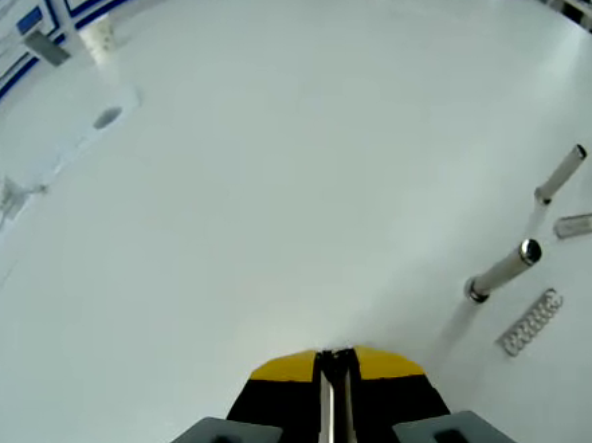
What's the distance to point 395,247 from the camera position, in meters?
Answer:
about 0.158 meters
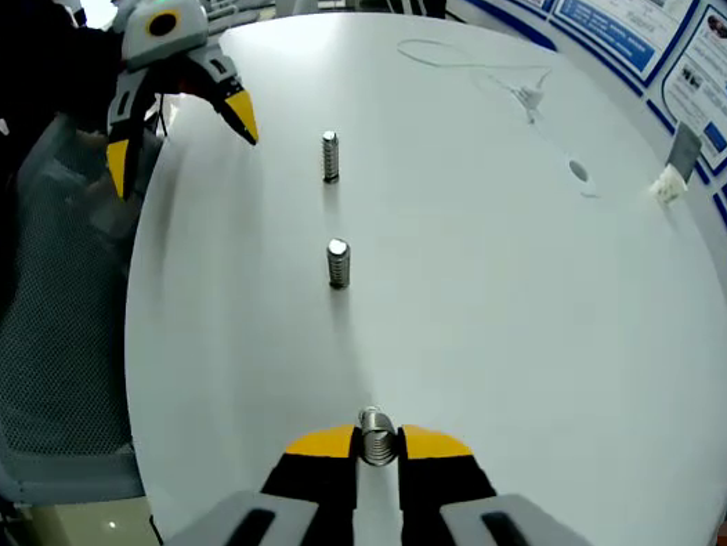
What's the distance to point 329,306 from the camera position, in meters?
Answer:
about 0.231 meters
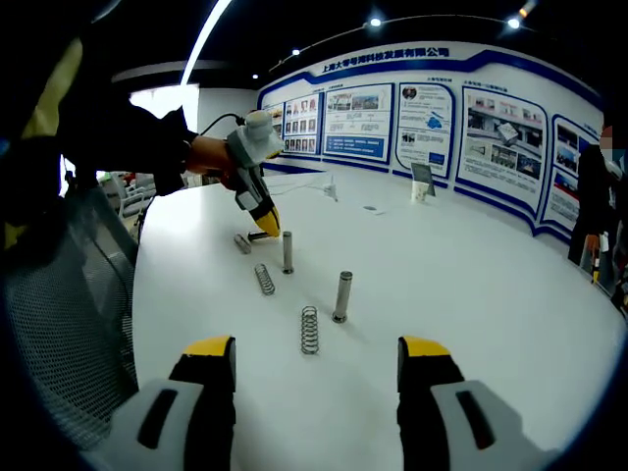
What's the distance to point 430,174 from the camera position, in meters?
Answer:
about 1.365 meters
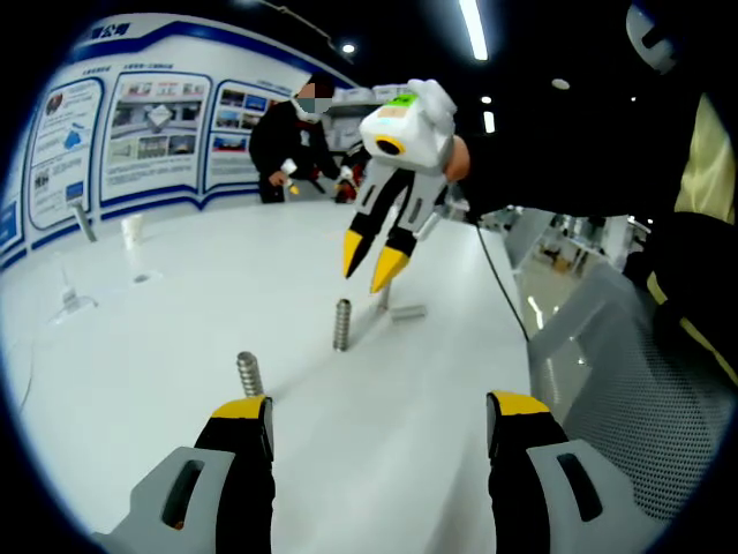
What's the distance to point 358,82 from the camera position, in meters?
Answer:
about 2.920 meters
